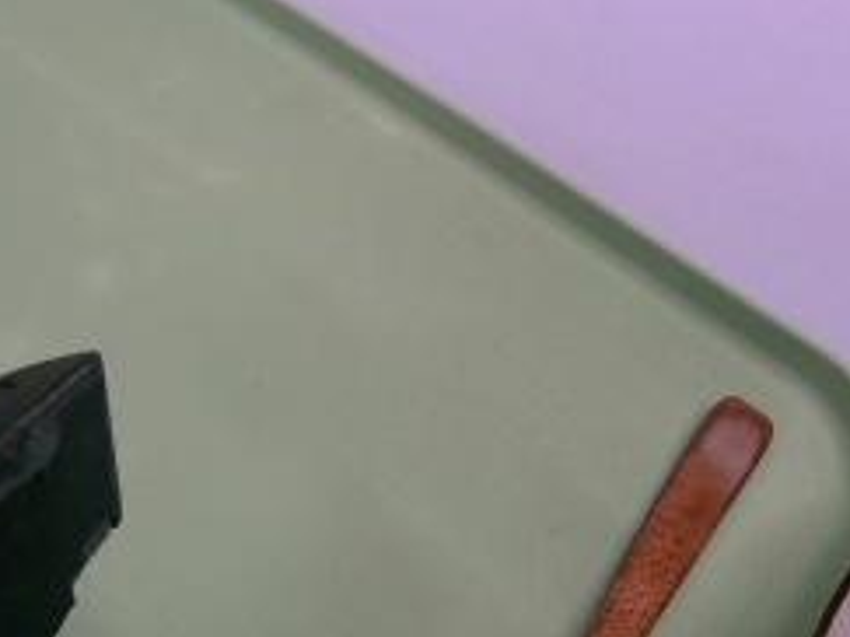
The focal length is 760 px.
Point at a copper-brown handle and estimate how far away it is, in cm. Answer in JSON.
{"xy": [729, 442], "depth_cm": 19.3}
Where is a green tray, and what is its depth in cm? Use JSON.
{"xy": [40, 152], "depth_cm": 24.2}
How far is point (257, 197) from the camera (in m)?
0.234
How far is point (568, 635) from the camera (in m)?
0.175
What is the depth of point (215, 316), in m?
0.214
